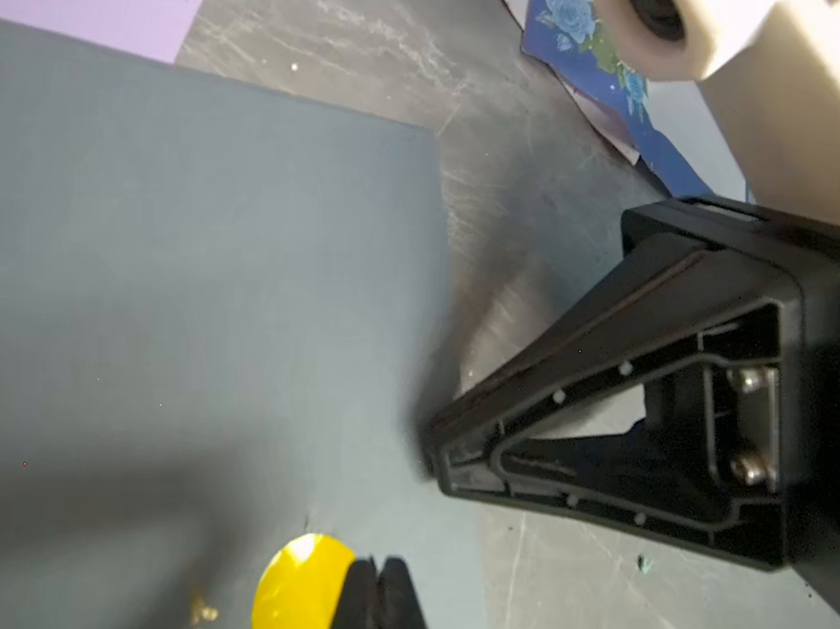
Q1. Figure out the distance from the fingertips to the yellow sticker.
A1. Measured from the fingertips, the yellow sticker is 0.029 metres away.

